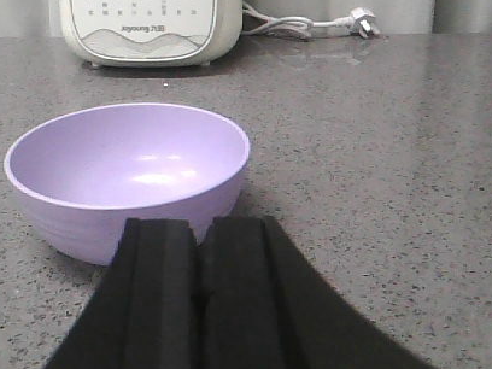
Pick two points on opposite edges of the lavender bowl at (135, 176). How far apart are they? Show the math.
Actual size ≈ 12.4 cm
Endpoints: (20, 205), (249, 149)
Apparent size = √((249 − 20)² + (205 − 149)²) = 236 px
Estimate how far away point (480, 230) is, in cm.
35.5
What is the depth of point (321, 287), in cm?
8.8
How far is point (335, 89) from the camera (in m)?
0.592
